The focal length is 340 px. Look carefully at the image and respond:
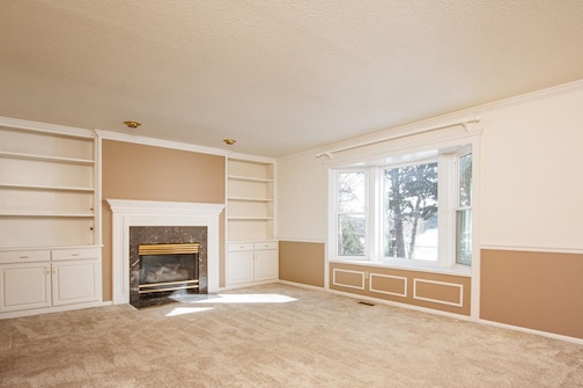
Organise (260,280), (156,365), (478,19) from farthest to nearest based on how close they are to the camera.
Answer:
(260,280) → (156,365) → (478,19)

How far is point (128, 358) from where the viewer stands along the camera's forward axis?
115 inches

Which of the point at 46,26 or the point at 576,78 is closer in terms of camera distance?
the point at 46,26

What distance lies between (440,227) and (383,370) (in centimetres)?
257

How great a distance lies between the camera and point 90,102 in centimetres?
386

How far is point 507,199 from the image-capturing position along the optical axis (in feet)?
11.9

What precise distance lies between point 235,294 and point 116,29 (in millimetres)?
4108

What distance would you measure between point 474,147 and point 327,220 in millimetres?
2566

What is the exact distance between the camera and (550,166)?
3334 mm

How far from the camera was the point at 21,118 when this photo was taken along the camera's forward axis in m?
4.55

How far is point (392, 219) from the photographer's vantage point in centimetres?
540

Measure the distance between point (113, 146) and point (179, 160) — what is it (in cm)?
96

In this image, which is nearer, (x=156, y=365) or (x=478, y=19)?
(x=478, y=19)

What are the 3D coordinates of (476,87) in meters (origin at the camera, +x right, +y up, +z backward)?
(1.79, 1.02, -3.33)

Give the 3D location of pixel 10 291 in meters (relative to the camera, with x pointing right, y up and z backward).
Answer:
(-3.38, -1.19, -4.27)

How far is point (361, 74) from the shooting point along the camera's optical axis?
121 inches

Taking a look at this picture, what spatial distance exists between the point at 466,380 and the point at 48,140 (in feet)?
18.7

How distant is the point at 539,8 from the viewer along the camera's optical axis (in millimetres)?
2114

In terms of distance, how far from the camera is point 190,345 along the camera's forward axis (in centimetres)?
319

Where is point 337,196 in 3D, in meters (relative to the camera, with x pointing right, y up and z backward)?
(0.80, -0.05, -5.90)

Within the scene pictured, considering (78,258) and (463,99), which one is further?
(78,258)

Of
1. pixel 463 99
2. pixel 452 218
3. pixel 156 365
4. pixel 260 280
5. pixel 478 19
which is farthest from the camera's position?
pixel 260 280

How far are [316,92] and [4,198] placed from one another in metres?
4.31
